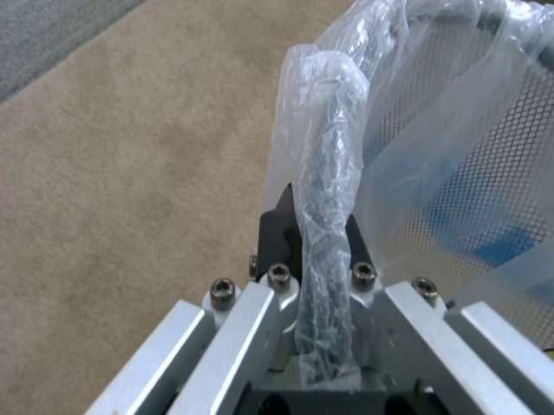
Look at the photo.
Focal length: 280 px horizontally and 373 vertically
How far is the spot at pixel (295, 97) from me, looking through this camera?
Around 11.7cm.
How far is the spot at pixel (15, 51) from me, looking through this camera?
Around 49.5cm.
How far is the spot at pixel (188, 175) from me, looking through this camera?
Around 47.1cm.
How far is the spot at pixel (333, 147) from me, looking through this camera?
Around 10.5cm.
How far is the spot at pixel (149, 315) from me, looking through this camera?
Around 36.8cm.
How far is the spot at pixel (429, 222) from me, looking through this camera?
Around 21.3cm.
